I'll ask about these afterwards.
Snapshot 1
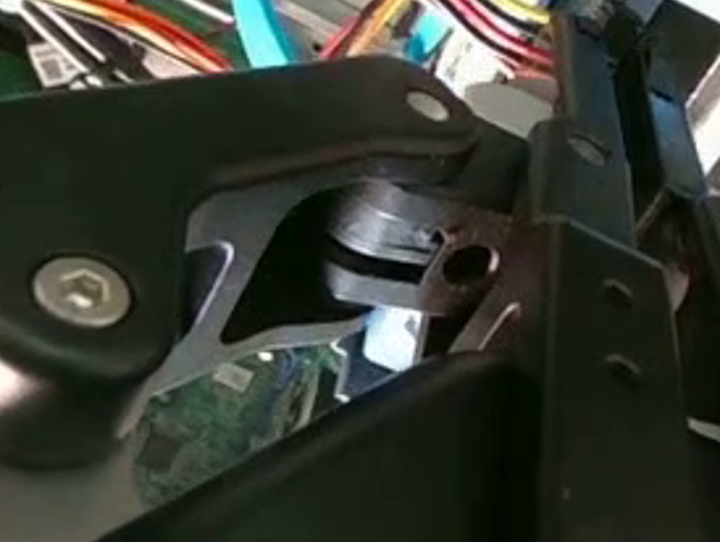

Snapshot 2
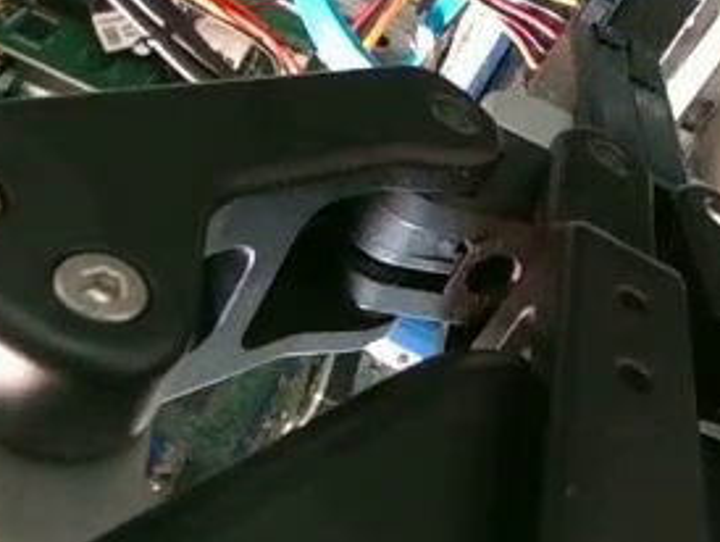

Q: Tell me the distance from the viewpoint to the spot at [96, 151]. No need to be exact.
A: Approx. 3 inches.
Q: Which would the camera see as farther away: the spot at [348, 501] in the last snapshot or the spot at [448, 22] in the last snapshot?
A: The spot at [448, 22] in the last snapshot.
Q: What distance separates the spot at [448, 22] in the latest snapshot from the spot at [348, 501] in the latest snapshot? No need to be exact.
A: Approx. 9 inches.
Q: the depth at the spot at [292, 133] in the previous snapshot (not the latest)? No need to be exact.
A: Approx. 4 inches.
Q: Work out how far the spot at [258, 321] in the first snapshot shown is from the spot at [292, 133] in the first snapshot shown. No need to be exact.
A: Approx. 1 inch.
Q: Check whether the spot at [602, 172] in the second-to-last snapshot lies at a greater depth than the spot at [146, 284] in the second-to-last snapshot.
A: Yes.
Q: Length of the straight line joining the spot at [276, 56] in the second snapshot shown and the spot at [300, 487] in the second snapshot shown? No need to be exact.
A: Approx. 9 inches.
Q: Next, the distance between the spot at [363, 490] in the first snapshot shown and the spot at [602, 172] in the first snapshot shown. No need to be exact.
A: Approx. 2 inches.
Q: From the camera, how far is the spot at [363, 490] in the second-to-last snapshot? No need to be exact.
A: Approx. 3 inches.
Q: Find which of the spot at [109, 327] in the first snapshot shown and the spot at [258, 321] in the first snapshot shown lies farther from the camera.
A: The spot at [258, 321] in the first snapshot shown.
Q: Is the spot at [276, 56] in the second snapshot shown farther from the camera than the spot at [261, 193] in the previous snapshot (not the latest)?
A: Yes.
